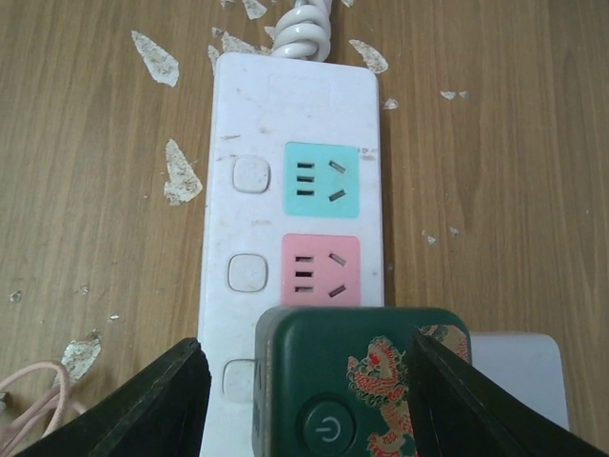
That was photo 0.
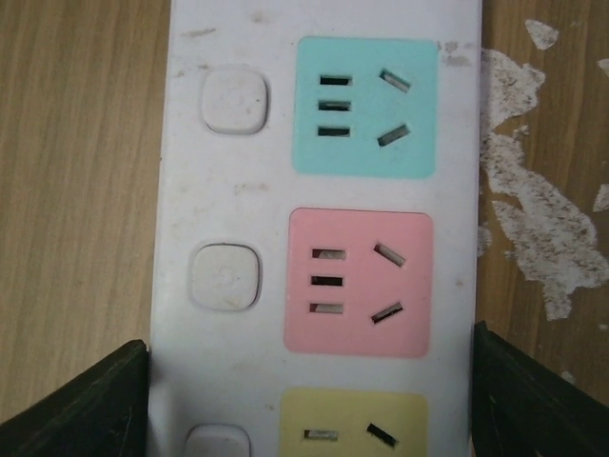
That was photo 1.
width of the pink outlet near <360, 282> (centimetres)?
3.3
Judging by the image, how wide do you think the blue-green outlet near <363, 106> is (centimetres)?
3.3
